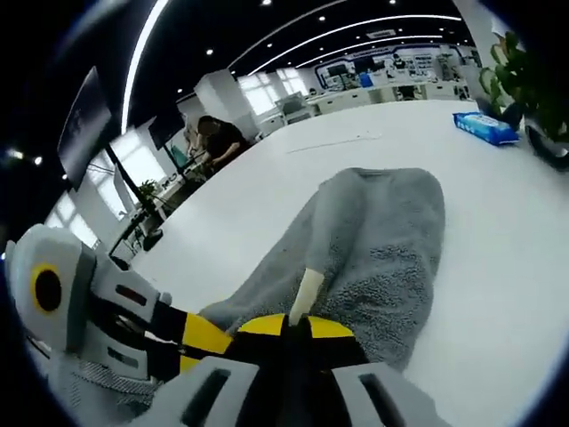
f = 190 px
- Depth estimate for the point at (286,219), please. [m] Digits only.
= 0.273
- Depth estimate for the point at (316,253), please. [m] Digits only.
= 0.140
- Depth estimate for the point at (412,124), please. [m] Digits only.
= 0.384
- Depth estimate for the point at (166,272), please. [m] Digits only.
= 0.316
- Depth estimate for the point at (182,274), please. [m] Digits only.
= 0.282
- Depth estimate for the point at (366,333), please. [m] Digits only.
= 0.098
